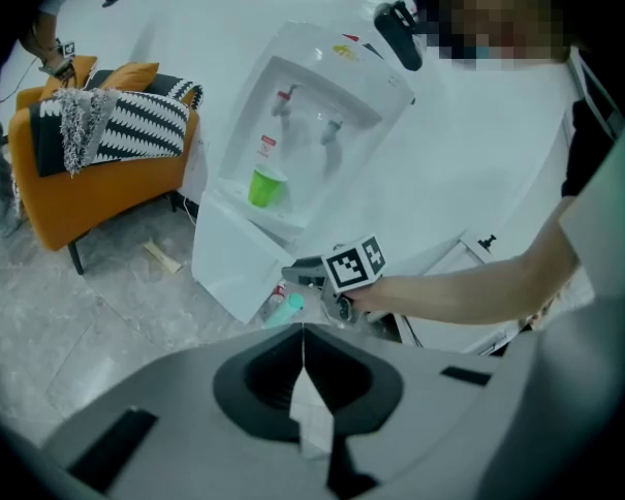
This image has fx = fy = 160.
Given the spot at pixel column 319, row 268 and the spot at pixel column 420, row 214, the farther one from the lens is the spot at pixel column 420, row 214.
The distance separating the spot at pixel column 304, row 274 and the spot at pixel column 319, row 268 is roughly 3.4 centimetres.
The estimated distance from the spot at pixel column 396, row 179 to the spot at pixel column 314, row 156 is 43.8 centimetres.
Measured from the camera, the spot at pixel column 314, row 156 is 31.1 centimetres away.
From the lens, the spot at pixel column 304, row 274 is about 29.6 centimetres away.
